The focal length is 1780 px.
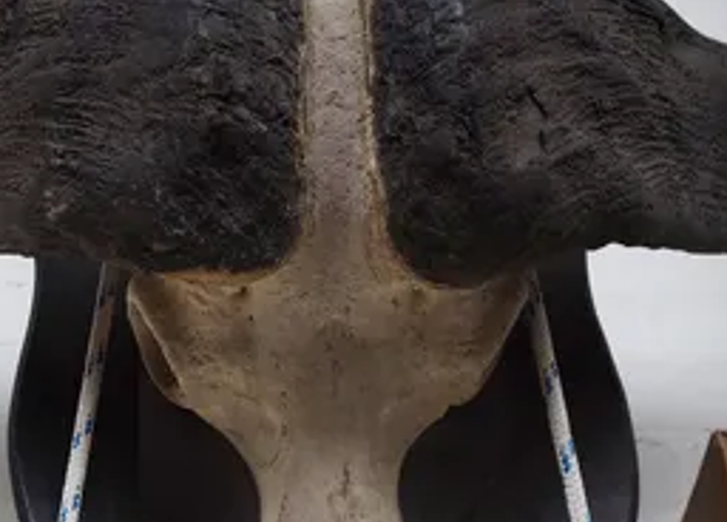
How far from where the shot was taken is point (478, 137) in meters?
1.02

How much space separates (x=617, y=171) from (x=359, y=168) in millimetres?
157

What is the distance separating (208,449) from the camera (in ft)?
4.26

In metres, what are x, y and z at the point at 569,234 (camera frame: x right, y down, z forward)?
(0.12, -0.02, 1.04)

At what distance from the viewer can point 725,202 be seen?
3.66 ft

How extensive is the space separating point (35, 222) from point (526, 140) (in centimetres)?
29

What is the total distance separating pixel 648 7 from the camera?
3.72 ft

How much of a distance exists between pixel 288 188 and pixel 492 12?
0.52 ft

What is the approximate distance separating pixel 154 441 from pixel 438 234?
0.38m

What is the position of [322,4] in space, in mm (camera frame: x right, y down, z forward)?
(-27, -167, 1151)

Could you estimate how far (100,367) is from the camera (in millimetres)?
1276

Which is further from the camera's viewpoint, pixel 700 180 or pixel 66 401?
pixel 66 401

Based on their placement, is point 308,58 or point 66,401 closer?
point 308,58

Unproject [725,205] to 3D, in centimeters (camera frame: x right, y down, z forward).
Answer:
(23, -3, 112)

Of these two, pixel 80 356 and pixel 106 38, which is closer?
pixel 106 38

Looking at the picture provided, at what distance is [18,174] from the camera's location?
41.2 inches

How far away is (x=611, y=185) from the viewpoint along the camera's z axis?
1.04 meters

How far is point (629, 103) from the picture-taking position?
3.52ft

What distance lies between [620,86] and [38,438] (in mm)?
562

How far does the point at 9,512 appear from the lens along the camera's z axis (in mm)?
1432

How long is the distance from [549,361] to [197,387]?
246mm
